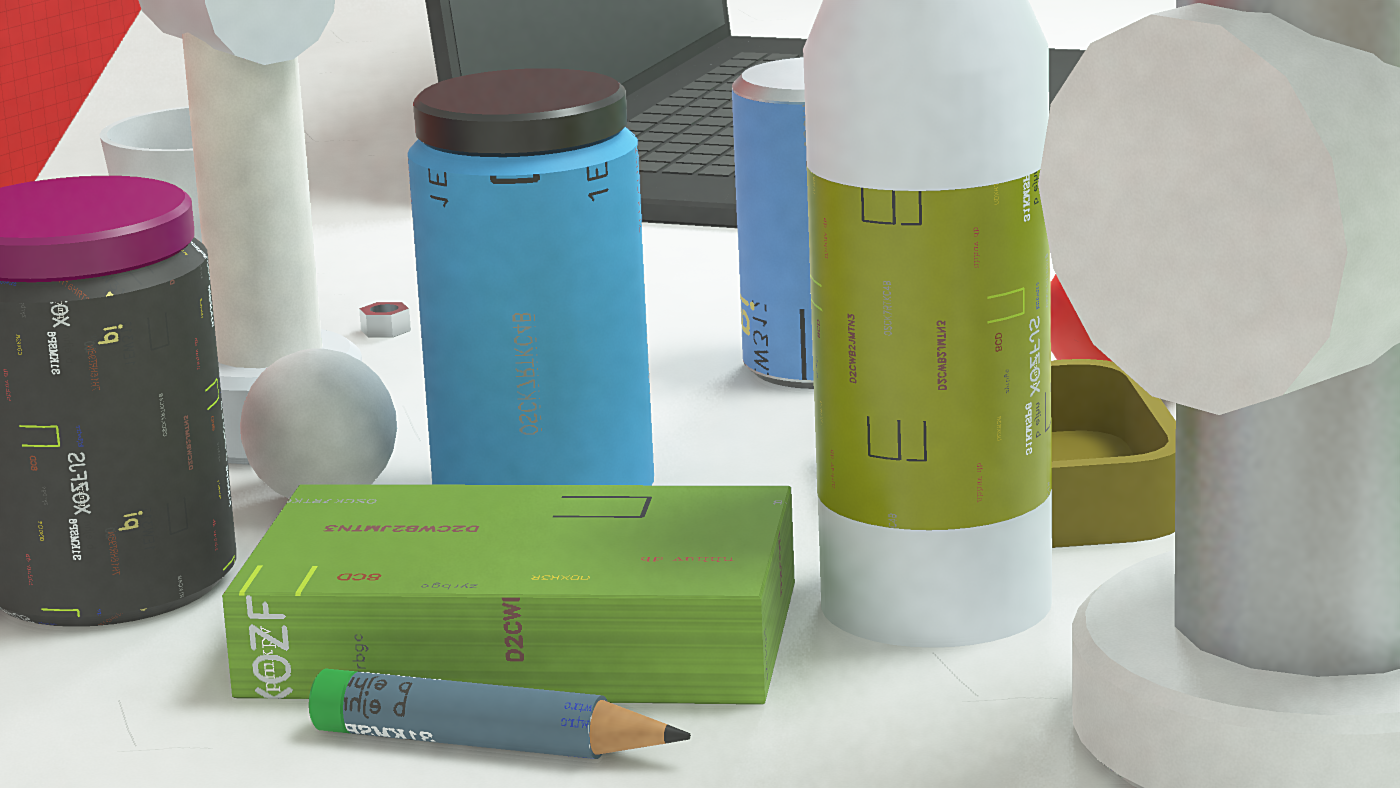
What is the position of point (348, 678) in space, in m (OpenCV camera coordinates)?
(-0.106, 0.086, 0.933)

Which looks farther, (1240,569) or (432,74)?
(432,74)

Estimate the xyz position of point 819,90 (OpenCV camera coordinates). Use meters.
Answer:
(0.037, -0.093, 0.946)

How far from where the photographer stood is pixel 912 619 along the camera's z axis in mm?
981

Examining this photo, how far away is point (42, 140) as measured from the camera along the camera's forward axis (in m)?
4.41

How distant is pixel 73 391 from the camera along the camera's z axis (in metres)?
1.00

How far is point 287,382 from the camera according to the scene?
3.624 feet

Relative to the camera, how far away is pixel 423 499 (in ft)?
3.37

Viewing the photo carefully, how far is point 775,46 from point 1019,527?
33.26 inches

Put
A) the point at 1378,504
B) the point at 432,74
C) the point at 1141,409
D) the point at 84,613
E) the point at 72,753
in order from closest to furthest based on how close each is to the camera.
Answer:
the point at 1378,504 → the point at 72,753 → the point at 84,613 → the point at 1141,409 → the point at 432,74

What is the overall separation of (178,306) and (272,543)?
0.278ft

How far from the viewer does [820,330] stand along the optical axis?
975mm

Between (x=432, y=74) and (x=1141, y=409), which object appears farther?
(x=432, y=74)

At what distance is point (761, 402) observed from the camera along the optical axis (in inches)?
48.01

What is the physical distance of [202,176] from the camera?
115.8cm

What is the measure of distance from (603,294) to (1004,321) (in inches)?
6.83

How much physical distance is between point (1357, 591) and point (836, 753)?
16.1cm

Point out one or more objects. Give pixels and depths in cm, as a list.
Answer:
- nut [385, 319]: 131.9 cm
- marker [480, 715]: 91.5 cm
